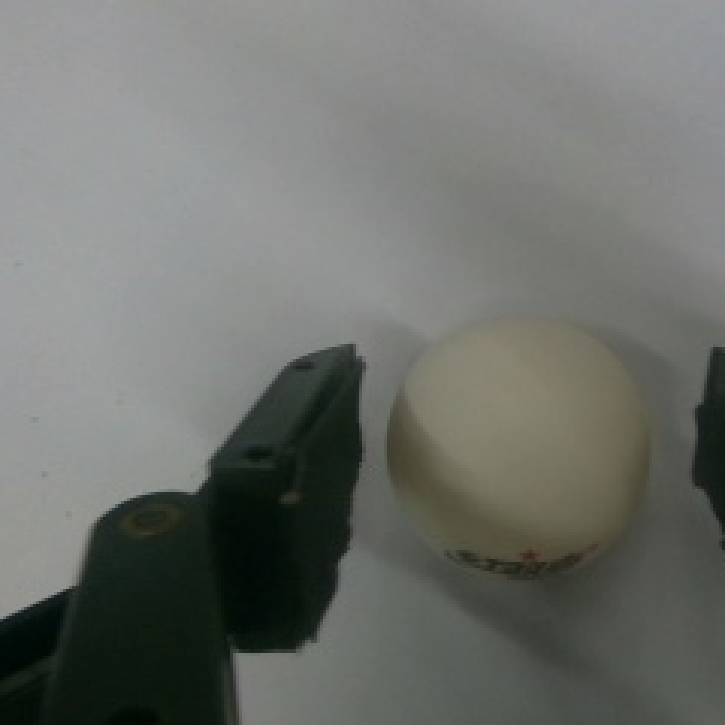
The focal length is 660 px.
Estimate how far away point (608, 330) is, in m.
0.127
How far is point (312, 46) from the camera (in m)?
0.134
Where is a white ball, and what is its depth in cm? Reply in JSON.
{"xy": [521, 430], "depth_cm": 8.2}
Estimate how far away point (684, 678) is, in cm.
11.8
